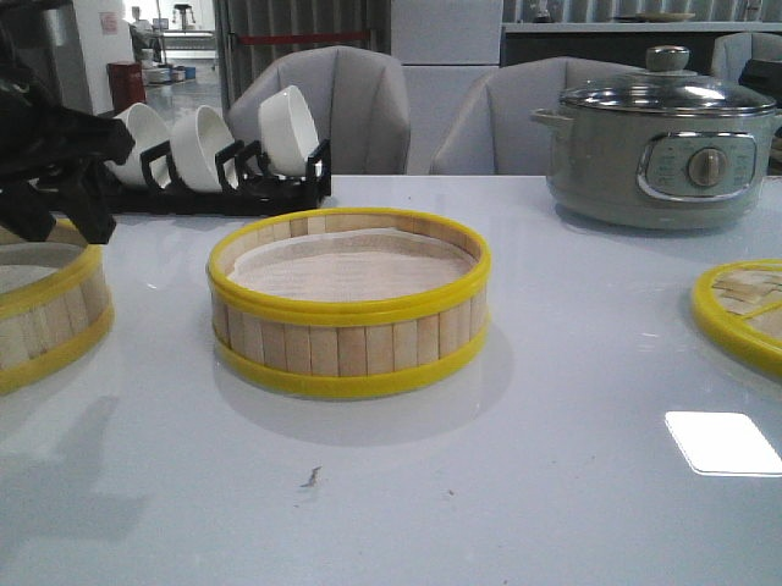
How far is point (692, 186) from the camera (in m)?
0.631
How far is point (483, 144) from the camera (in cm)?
106.5
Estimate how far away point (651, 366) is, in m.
0.441
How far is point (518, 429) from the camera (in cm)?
37.8
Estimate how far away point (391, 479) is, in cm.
33.8
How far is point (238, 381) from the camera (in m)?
0.425
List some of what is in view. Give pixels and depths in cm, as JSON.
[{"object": "woven bamboo steamer lid", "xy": [731, 329], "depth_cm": 44.7}, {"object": "grey electric cooking pot", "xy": [662, 172], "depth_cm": 63.6}, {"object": "glass pot lid", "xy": [667, 83], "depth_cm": 69.8}]
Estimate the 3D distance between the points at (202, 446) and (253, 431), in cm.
3.1
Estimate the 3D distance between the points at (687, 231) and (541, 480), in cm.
44.9
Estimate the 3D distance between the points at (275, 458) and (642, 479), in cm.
20.9
